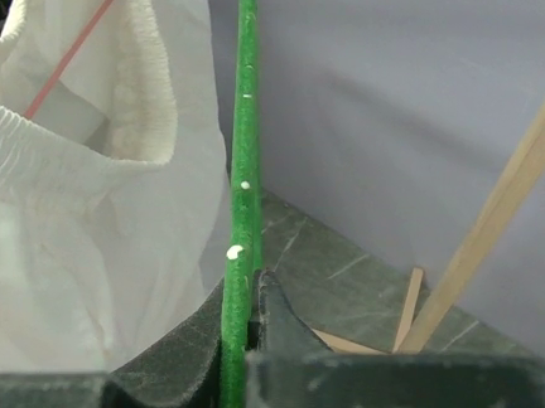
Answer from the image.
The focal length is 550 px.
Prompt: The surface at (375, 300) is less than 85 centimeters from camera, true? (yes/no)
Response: yes

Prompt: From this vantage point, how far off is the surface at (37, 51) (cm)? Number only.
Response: 32.7

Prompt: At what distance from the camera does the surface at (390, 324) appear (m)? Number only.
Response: 0.626

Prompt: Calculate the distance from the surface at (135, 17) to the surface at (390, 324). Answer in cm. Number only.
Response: 43.7

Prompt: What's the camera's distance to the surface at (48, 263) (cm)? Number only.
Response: 27.7

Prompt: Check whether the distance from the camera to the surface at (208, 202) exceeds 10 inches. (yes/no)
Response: yes

